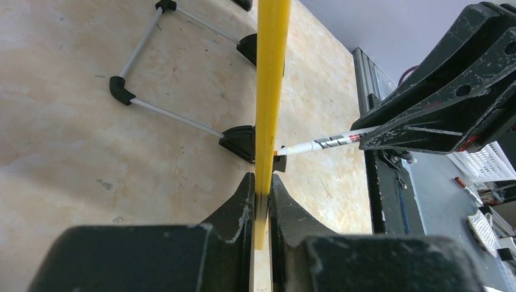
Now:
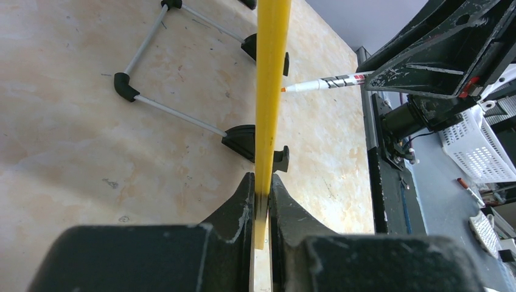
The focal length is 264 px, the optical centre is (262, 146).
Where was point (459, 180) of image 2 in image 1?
[456, 179]
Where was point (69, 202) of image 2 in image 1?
[62, 203]
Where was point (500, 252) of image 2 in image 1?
[499, 251]
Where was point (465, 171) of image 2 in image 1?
[462, 170]
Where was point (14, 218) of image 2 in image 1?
[5, 219]
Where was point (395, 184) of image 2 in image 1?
[392, 184]
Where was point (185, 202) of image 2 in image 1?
[180, 202]
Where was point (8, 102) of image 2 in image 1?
[0, 103]
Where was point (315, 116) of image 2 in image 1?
[311, 116]
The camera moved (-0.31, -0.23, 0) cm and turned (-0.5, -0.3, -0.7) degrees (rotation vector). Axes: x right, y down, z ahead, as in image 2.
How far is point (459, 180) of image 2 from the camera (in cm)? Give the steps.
Match in image 1: (456, 179)
Lens distortion: small
Without the rotation = (456, 179) rotated by (0.5, 0.3, 0.7) degrees = (458, 179)
Parallax in x = 458 - 459 = -1 px, too small to triangulate
Depth ~ 73.7 cm
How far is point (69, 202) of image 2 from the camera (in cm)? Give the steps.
Match in image 1: (62, 203)
Lens distortion: small
Without the rotation = (62, 203) rotated by (0.5, 0.3, 0.7) degrees = (64, 198)
Parallax in x = 64 - 69 = -5 px, too small to triangulate
Depth ~ 15.5 cm
